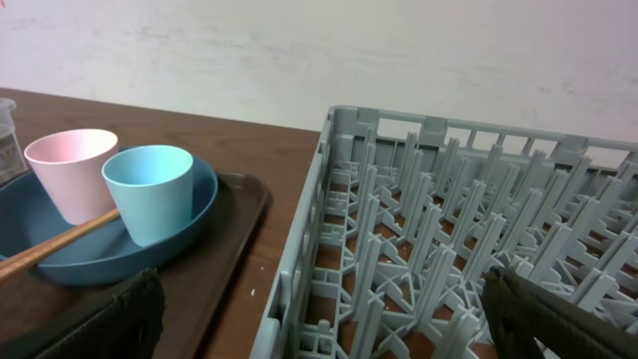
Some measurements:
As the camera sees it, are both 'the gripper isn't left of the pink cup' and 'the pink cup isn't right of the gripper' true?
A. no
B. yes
B. yes
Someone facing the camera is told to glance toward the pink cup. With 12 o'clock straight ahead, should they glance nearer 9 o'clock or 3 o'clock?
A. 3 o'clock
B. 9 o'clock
A. 3 o'clock
